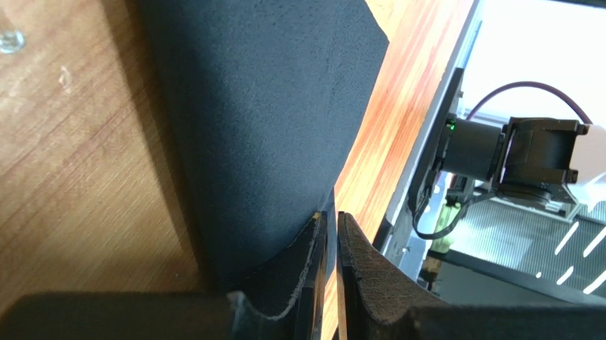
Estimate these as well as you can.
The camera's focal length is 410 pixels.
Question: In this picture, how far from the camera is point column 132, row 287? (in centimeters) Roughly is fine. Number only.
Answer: 8

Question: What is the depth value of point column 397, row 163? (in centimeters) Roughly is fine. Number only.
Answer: 30

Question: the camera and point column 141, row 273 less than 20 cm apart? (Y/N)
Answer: Y

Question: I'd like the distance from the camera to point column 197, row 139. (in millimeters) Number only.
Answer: 79

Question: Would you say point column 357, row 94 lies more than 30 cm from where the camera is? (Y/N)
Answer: N

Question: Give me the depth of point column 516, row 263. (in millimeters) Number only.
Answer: 3987

